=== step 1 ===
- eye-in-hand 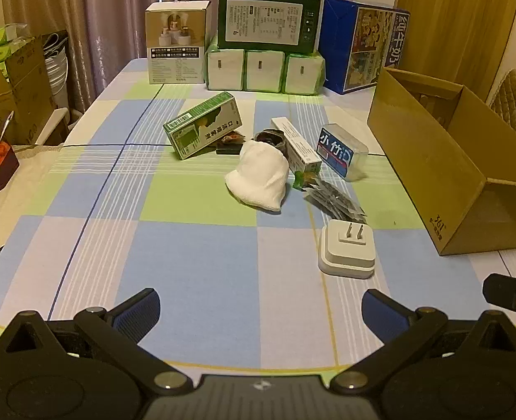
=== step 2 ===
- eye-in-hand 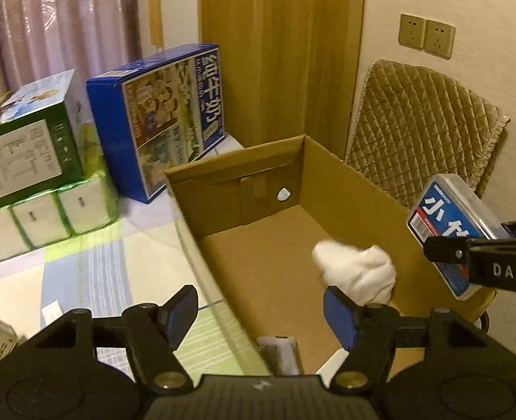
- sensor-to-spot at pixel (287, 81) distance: 31 inches
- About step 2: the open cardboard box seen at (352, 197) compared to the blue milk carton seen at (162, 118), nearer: The open cardboard box
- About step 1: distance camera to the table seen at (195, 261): 13 inches
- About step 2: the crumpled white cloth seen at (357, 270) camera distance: 14 inches
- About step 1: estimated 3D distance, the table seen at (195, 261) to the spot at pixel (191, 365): 5 inches
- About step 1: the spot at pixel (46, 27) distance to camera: 49 inches
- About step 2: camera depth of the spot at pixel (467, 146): 23 inches
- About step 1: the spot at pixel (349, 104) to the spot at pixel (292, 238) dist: 17 inches
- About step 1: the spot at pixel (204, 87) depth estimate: 25 inches
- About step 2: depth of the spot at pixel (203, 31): 23 inches
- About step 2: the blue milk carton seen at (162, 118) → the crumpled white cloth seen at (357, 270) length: 15 inches
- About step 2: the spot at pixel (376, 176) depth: 33 inches
